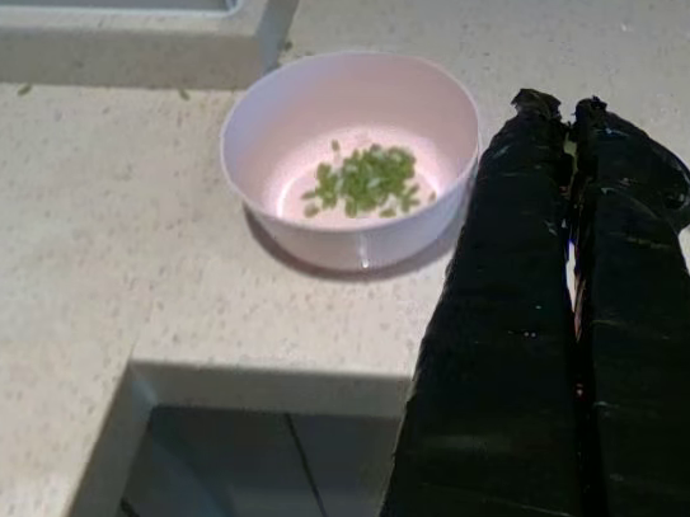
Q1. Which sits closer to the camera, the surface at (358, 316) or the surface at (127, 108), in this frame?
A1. The surface at (358, 316).

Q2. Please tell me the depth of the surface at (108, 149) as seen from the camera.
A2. ~45.7 cm.

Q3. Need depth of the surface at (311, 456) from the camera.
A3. ~45.5 cm.

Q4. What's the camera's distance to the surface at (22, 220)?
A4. ~43.3 cm.

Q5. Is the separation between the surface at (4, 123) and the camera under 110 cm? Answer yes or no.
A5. Yes.

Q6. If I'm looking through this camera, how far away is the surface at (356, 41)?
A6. ~49.4 cm.

